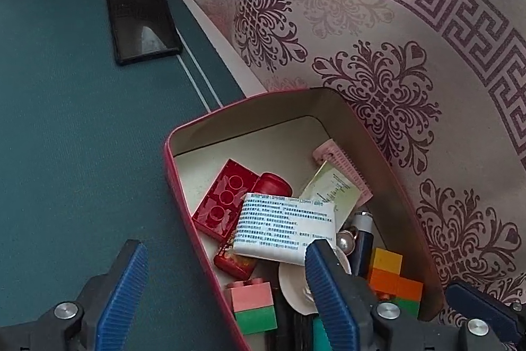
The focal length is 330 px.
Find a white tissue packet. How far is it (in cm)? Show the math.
Pixel: (274, 228)
Edge pixels: (237, 221), (334, 236)
Apparent size = sqrt((334 - 237)^2 + (236 - 221)^2) = 98 px
Real size ≈ 7.2 cm
Distance from the camera = focal length * real size / apparent size = 330 * 7.2 / 98 = 24.2 cm
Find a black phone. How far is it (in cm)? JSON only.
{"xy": [139, 12], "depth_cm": 36.5}
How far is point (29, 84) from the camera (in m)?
0.31
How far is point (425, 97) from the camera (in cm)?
22.2
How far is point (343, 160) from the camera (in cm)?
29.6
